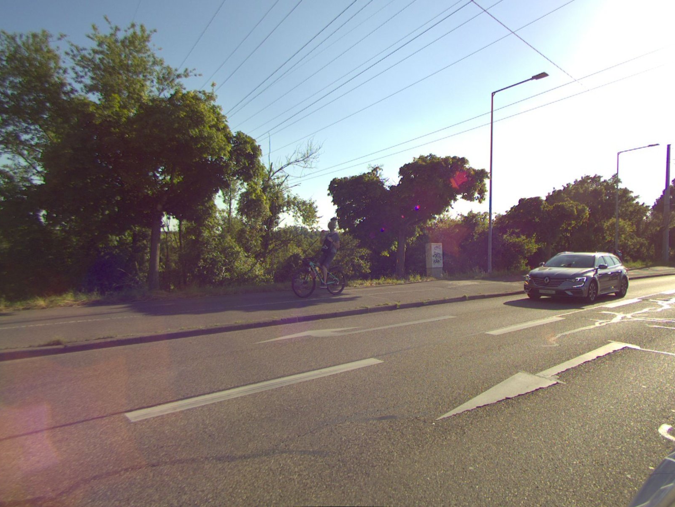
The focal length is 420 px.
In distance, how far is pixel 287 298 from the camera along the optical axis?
34.5ft

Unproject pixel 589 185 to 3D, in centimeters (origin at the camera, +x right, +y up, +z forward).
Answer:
(2290, 596, 3778)

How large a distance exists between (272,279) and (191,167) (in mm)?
5425

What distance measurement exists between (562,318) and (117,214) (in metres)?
11.0

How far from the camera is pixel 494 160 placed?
19.6 metres

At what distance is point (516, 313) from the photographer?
9609 mm

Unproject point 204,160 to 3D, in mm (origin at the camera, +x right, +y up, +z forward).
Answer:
(-3126, 2106, 9865)

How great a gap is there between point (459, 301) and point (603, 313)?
337 cm

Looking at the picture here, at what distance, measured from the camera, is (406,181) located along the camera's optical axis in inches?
600

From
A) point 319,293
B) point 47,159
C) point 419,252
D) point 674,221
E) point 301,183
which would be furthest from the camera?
point 674,221

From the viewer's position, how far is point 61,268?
501 inches

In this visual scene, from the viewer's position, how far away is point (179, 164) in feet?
31.7

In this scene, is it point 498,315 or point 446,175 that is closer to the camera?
point 498,315

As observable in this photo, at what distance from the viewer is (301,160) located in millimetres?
16113

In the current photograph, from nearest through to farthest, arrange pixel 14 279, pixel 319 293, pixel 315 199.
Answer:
pixel 319 293 < pixel 14 279 < pixel 315 199

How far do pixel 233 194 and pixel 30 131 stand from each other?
8212mm

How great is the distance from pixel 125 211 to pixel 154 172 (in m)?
1.39

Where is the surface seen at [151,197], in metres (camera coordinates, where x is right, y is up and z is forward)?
(-4.55, 1.31, 10.26)

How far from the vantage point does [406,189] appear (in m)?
14.8

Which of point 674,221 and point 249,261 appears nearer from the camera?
point 249,261

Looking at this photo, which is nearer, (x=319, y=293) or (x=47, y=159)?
(x=47, y=159)

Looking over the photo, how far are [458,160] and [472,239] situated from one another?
8413 millimetres

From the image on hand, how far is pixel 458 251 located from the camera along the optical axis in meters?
22.9
